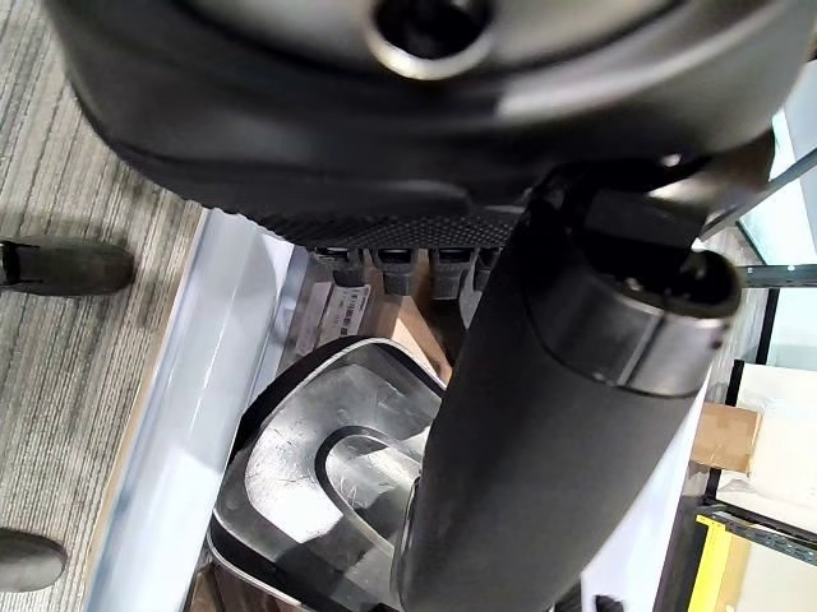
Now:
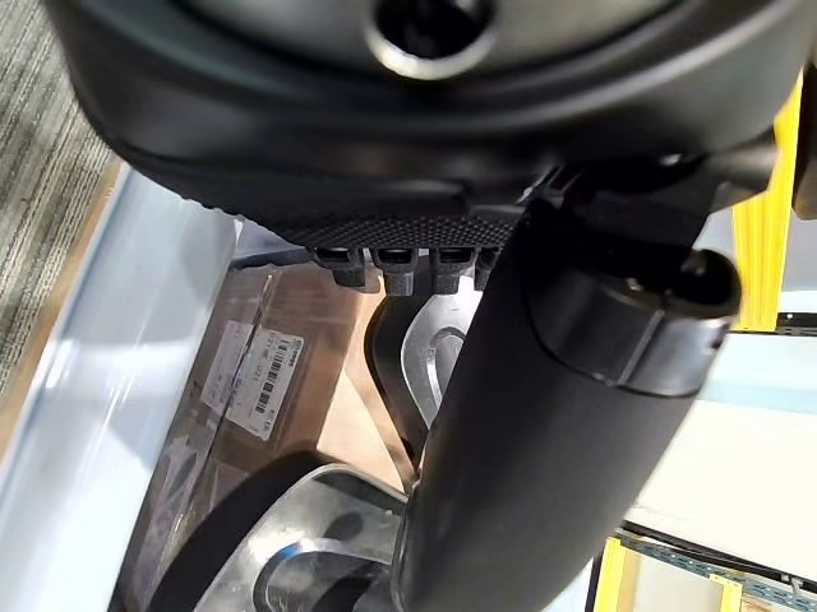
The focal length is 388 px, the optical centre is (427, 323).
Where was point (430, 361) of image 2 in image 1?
hidden
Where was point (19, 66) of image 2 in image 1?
hidden
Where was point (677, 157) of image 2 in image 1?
on the gripper
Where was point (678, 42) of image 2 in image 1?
on the gripper
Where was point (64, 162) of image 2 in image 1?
hidden
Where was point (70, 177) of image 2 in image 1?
hidden
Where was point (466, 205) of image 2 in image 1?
on the gripper
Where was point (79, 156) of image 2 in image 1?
hidden
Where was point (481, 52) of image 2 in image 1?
on the gripper
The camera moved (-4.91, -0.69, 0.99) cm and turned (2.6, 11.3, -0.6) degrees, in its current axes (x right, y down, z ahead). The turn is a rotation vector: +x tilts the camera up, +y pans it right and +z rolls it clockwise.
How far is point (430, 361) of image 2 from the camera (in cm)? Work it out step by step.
Same point in image 1: hidden, so can't triangulate
Depth ≈ 26.8 cm
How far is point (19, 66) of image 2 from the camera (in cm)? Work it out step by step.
Same point in image 1: hidden, so can't triangulate
Depth ≈ 61.1 cm
